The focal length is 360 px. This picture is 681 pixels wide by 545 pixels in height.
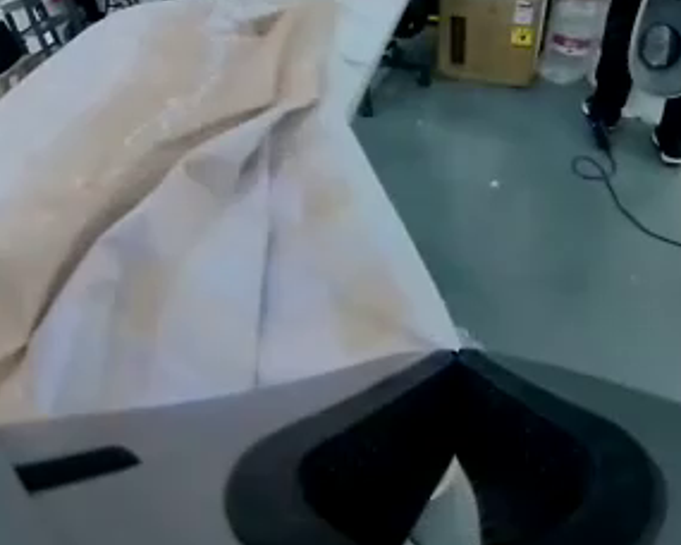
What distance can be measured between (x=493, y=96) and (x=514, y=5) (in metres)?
0.438

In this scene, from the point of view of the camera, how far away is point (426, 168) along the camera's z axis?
4.182 ft

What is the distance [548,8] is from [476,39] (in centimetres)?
41.2

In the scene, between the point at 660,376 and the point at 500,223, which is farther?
the point at 500,223

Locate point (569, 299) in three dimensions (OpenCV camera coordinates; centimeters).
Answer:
(62.0, 10.6, 88.6)

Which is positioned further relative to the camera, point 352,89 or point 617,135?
point 617,135

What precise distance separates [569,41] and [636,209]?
94.6cm

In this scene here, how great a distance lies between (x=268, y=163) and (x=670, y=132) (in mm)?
1550

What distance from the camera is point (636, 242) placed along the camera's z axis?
0.904 metres

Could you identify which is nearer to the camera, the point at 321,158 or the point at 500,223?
the point at 321,158

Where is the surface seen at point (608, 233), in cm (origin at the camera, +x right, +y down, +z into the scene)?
(84.4, -8.8, 94.9)

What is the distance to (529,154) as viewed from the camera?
1.205 metres

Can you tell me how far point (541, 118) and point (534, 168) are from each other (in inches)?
13.62

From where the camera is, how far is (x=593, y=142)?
1158 mm

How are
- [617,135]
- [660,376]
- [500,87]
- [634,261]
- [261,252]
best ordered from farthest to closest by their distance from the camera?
[500,87] → [617,135] → [634,261] → [660,376] → [261,252]

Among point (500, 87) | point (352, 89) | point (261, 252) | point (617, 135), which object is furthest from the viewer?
point (500, 87)

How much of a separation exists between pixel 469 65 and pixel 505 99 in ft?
0.832

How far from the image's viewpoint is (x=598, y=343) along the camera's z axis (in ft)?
2.631

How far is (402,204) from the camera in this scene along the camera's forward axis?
4.000ft

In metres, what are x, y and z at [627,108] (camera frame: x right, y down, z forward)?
(1.266, -0.697, 1.158)

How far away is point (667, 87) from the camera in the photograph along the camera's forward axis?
0.742m

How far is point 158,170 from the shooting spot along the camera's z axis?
0.296m

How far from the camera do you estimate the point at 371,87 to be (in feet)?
5.371
